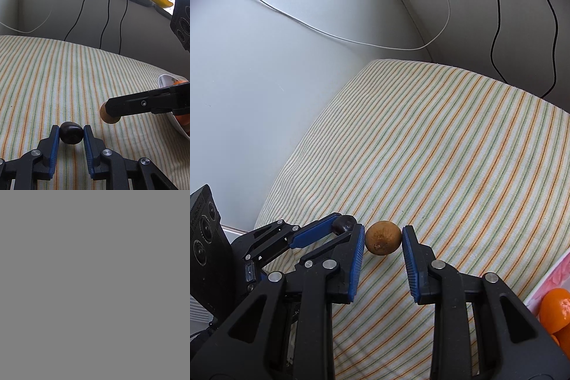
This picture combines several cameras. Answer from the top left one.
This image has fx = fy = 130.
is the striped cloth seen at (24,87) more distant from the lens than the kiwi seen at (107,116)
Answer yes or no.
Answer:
yes
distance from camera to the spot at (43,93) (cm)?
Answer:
15.9 centimetres
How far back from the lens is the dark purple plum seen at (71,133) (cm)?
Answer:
11.6 centimetres
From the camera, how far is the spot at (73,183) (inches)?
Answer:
3.9 inches
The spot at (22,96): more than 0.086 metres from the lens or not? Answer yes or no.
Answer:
yes
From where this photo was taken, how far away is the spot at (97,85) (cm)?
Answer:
20.5 centimetres
